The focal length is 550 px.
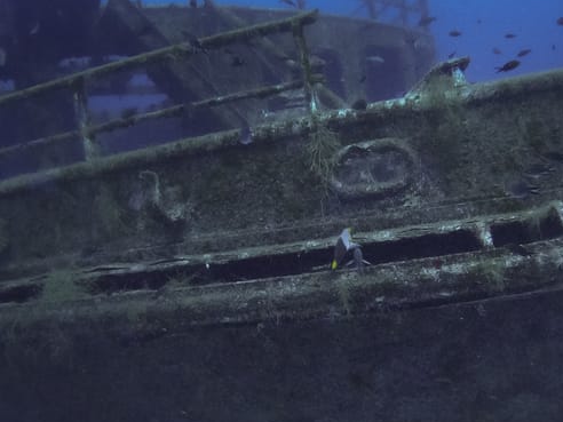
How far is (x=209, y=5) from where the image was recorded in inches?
362

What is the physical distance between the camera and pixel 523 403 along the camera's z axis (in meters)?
3.17

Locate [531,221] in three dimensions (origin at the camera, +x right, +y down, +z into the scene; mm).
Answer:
(1379, 55, 2898)

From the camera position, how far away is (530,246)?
2.77m

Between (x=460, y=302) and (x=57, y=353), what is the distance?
2615 millimetres

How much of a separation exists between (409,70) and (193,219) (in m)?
10.7

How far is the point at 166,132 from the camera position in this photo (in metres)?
12.9

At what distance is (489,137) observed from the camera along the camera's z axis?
129 inches

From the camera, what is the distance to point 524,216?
2928 mm

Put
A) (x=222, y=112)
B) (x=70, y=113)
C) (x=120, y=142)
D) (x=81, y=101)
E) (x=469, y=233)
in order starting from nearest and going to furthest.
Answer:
(x=469, y=233), (x=81, y=101), (x=222, y=112), (x=70, y=113), (x=120, y=142)

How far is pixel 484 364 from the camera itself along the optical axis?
3084 millimetres

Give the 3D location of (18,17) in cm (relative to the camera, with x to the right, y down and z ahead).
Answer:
(-369, -272, 873)

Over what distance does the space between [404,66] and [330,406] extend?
11090 millimetres

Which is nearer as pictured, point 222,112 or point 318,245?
point 318,245

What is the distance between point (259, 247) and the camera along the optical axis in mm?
3378

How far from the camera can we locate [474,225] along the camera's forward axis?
2.95 m

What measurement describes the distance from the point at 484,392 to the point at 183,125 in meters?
7.31

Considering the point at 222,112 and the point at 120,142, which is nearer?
the point at 222,112

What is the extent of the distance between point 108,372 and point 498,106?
120 inches

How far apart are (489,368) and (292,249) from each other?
1371 mm

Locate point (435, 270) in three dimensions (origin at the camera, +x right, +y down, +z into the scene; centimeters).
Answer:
(82, 31, 282)

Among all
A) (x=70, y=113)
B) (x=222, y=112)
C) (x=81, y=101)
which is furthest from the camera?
(x=70, y=113)

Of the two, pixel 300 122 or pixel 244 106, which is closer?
pixel 300 122
